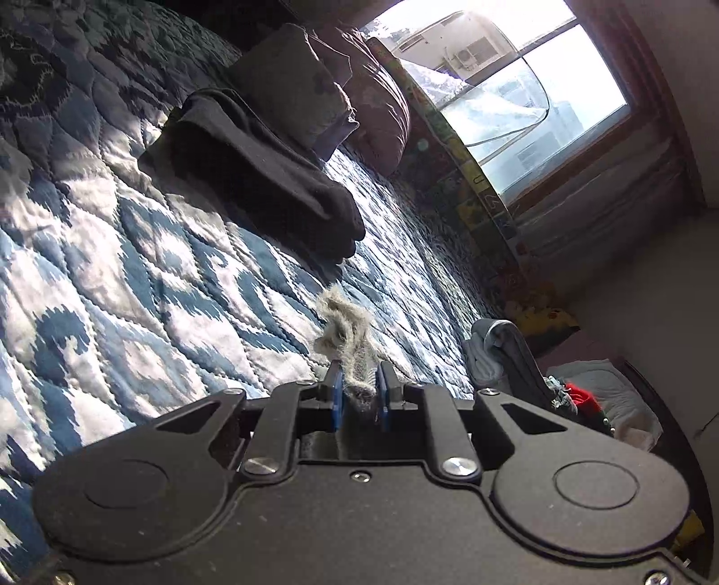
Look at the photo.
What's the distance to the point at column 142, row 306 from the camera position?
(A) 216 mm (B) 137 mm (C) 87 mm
B
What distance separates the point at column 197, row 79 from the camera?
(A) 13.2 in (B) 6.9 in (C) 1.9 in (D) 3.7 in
A
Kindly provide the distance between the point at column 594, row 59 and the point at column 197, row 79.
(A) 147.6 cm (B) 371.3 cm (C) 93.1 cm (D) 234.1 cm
D
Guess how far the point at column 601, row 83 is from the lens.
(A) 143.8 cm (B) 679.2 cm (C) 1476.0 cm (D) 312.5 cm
A
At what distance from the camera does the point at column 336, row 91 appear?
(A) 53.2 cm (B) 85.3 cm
A
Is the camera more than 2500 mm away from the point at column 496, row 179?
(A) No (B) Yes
A
